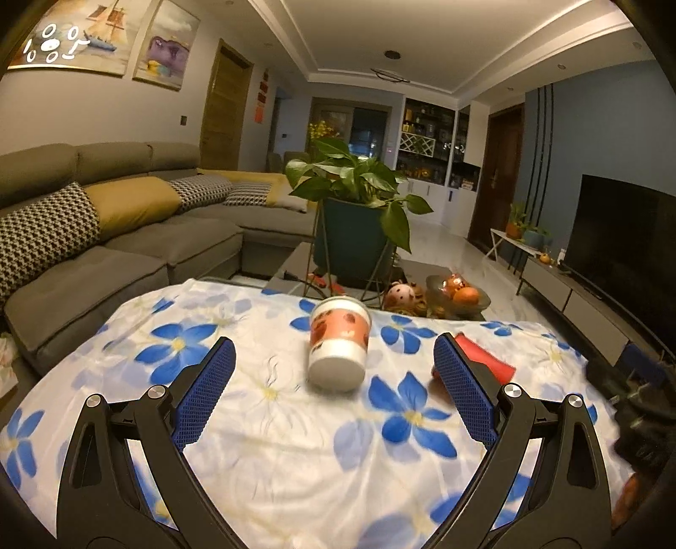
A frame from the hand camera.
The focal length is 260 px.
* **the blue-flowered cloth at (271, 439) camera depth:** 6 in
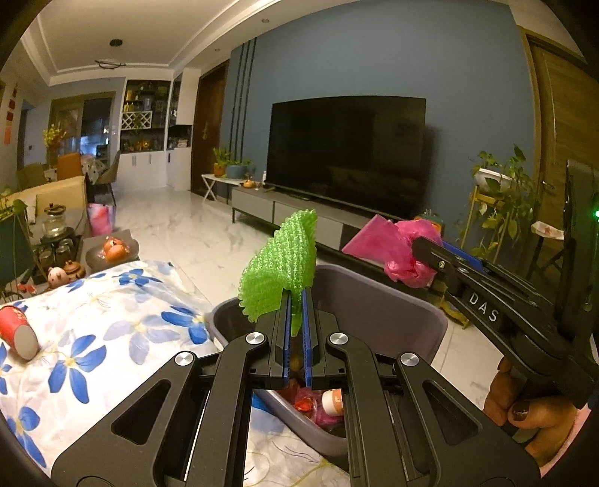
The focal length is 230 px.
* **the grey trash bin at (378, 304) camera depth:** 13 in
